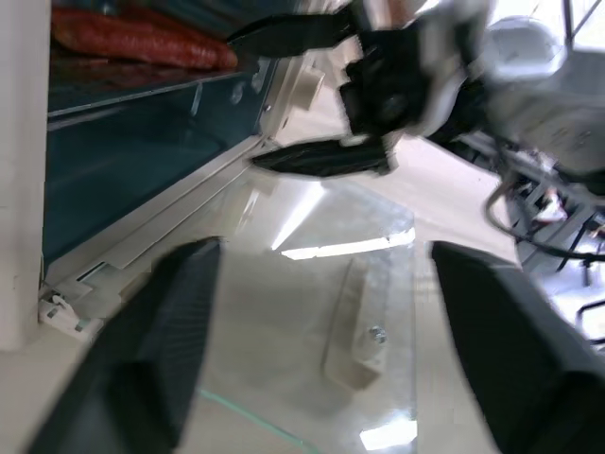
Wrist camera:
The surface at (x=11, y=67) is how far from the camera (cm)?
7.9

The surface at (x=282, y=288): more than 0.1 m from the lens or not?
Yes.

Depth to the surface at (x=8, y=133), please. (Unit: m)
0.086

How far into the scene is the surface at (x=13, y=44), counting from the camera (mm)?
77

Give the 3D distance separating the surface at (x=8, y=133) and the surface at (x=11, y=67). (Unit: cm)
1.6

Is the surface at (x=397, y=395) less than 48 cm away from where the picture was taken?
Yes.

